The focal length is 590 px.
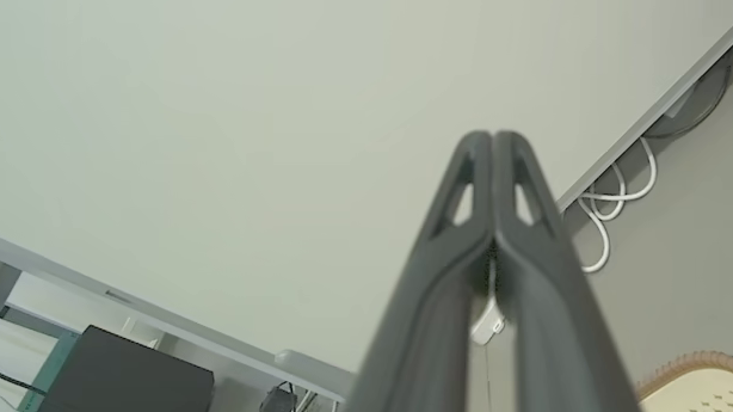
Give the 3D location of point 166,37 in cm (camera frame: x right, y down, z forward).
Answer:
(-22.2, -19.0, 69.5)

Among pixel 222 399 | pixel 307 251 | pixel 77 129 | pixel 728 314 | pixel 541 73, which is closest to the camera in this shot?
pixel 728 314

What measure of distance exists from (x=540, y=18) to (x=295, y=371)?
0.676 m

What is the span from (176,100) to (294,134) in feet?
0.458

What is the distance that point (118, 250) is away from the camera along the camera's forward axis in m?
0.896

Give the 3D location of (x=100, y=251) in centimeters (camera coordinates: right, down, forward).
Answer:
(-35.2, 5.6, 90.0)

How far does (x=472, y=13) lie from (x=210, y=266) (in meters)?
0.516

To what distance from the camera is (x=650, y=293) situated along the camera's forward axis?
678 mm

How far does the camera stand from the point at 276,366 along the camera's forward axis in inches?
40.09

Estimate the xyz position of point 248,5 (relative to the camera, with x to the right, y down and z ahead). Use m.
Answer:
(-0.130, -0.222, 0.664)

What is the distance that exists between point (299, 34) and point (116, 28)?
197mm

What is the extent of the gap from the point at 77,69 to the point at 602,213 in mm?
697

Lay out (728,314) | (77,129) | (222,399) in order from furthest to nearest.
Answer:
(222,399) > (77,129) > (728,314)

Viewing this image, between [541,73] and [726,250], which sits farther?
[541,73]

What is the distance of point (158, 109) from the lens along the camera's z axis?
0.755 meters

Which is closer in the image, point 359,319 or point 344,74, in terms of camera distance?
point 344,74

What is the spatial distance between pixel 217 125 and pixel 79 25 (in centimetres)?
18.0

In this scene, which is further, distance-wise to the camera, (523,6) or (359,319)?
(359,319)

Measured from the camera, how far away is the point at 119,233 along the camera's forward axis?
876 mm

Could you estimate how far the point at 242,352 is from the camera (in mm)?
1011

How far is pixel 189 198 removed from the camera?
2.735 feet

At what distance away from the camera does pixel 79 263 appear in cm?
91.5

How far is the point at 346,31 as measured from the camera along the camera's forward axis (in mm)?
671
